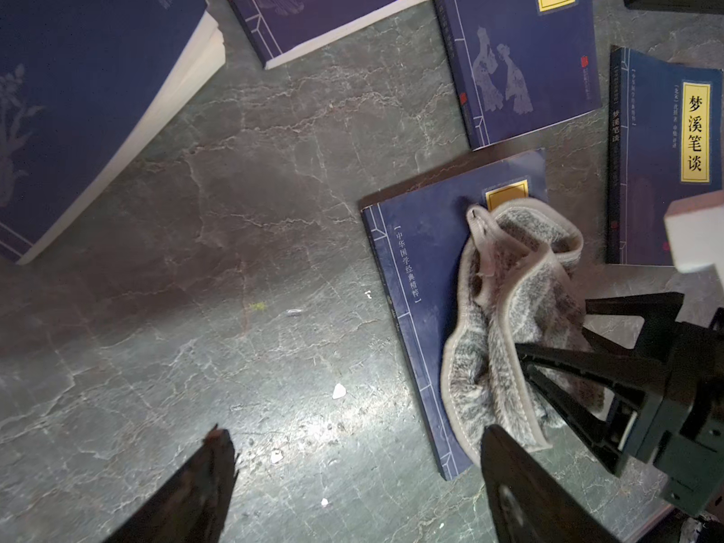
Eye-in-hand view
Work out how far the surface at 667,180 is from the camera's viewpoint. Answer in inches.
It's roughly 12.0 inches from the lens.

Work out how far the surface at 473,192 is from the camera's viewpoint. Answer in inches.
It's roughly 8.3 inches from the lens.

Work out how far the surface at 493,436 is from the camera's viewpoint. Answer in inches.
It's roughly 3.5 inches from the lens.

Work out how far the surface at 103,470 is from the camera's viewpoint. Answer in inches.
It's roughly 5.8 inches from the lens.

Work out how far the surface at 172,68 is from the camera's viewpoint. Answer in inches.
It's roughly 5.0 inches from the lens.

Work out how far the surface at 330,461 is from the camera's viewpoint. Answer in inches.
It's roughly 7.5 inches from the lens.

